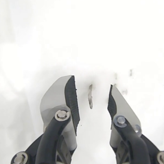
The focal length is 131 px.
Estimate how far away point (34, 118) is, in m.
0.137
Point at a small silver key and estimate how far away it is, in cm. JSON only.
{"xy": [90, 101], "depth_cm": 15.6}
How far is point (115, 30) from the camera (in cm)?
15.1
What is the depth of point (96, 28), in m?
0.140
